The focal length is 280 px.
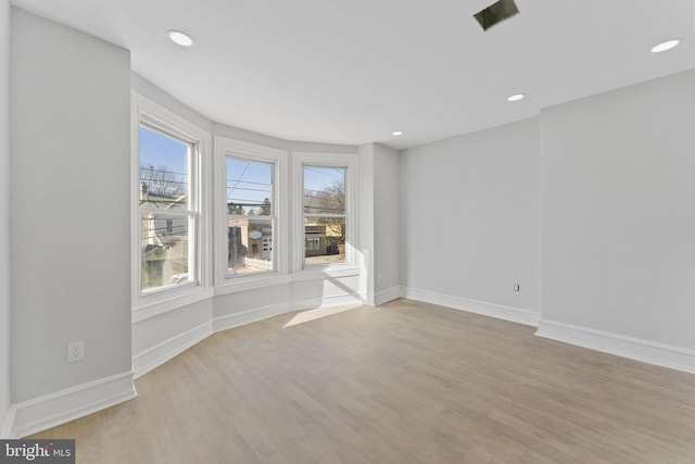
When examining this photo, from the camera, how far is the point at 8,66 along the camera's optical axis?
1.62 m

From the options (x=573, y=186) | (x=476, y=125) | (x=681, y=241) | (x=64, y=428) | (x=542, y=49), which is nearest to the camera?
(x=64, y=428)

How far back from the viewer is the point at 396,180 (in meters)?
4.84

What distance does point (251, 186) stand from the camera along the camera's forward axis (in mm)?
3805

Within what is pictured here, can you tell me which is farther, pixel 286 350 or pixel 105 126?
pixel 286 350

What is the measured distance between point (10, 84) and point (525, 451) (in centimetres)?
359

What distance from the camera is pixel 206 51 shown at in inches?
80.0

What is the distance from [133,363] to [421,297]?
3767 mm

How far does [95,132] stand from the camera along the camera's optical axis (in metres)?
1.92

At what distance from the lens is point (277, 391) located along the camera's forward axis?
2162 mm

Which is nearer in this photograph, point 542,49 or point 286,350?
point 542,49

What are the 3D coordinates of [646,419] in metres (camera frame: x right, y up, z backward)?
(1.92, -1.21, -1.82)

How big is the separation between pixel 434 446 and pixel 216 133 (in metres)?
3.64

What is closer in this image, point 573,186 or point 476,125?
point 573,186

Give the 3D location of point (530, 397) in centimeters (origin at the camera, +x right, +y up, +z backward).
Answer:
(133, -120, -206)

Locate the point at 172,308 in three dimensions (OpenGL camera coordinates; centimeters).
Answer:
(-167, -72, -270)

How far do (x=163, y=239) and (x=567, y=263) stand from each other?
4.18 metres

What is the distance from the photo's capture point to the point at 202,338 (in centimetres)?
316

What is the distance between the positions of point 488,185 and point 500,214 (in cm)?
44

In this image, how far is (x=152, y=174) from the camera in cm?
269

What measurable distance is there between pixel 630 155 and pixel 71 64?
4.55 meters

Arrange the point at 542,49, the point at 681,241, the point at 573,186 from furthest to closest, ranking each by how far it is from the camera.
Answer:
the point at 573,186, the point at 681,241, the point at 542,49

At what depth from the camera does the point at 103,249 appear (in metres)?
1.95
